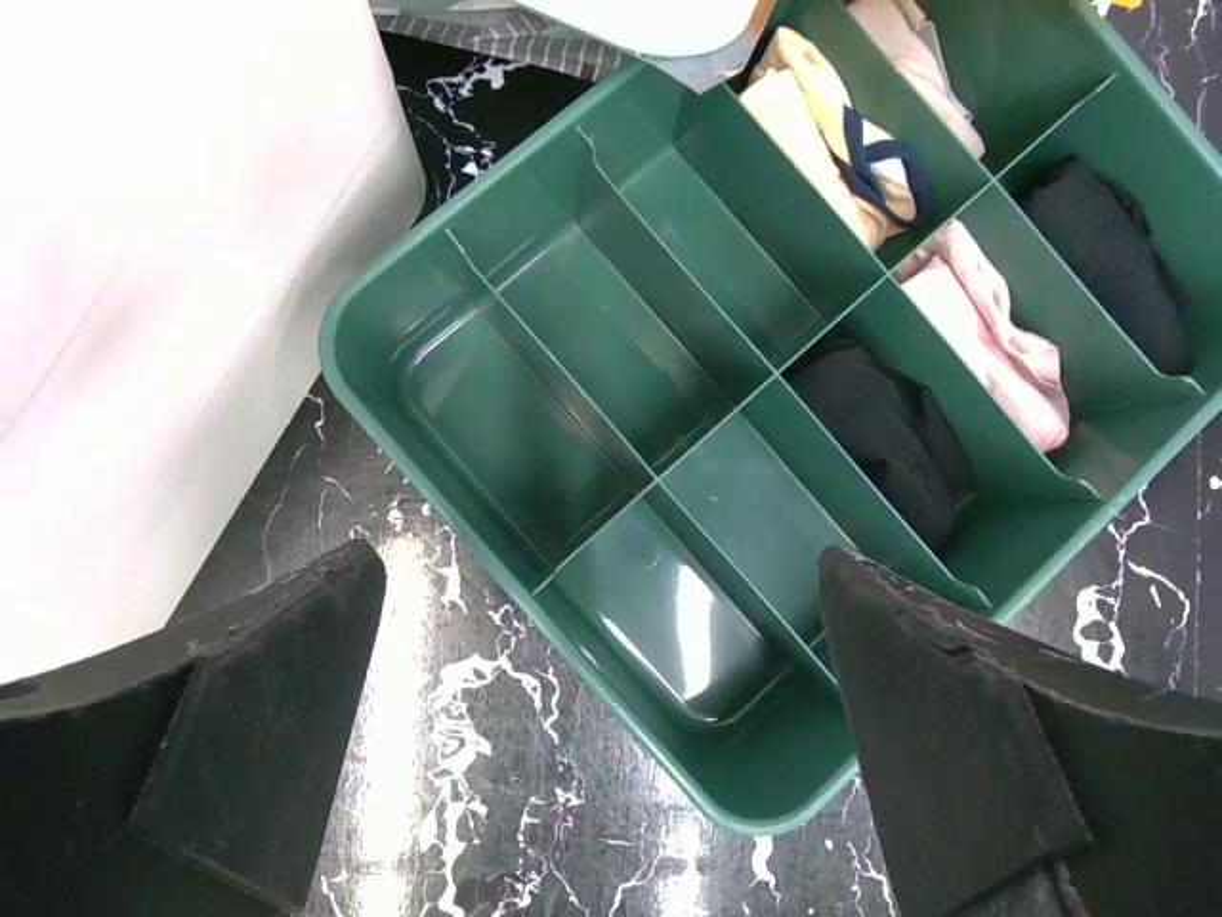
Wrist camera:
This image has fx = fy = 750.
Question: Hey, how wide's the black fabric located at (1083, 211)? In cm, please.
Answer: Around 3 centimeters.

